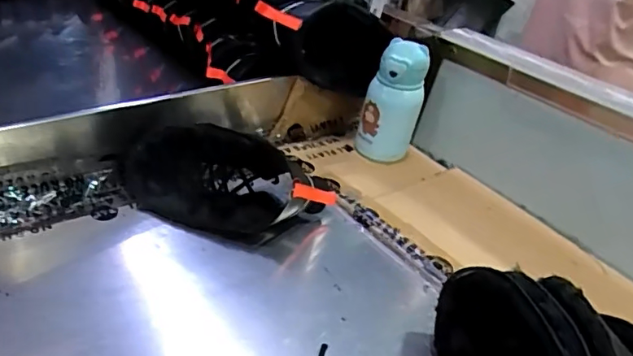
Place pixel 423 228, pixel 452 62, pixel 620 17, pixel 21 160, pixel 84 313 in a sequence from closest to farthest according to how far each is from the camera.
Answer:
pixel 84 313
pixel 21 160
pixel 423 228
pixel 452 62
pixel 620 17

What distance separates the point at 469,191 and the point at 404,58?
20.7cm

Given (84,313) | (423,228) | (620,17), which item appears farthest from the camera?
(620,17)

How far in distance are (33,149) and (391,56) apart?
1.549 feet

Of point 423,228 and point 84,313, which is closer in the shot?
point 84,313

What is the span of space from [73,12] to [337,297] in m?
1.000

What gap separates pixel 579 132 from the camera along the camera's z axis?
2.293 feet

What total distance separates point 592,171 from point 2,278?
0.702 meters

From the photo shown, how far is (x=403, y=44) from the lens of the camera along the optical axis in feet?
2.425

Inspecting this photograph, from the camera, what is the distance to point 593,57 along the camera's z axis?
138.4 cm

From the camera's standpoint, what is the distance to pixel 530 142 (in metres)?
0.746

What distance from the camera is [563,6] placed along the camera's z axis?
4.642 ft

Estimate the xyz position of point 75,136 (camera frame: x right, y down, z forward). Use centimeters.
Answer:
(-28.3, -4.9, 56.7)

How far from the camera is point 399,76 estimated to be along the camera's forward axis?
72.1cm

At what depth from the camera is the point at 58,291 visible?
1.584ft

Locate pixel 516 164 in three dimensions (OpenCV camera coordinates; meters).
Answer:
(0.267, -0.018, 0.770)

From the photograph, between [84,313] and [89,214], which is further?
[89,214]

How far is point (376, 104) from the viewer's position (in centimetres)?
75.1

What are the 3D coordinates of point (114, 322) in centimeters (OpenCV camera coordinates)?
(-19.3, 13.9, 46.5)

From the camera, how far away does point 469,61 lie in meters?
0.777

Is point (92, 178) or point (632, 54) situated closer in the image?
point (92, 178)

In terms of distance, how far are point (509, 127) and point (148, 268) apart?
0.522 metres

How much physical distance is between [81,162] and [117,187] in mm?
55
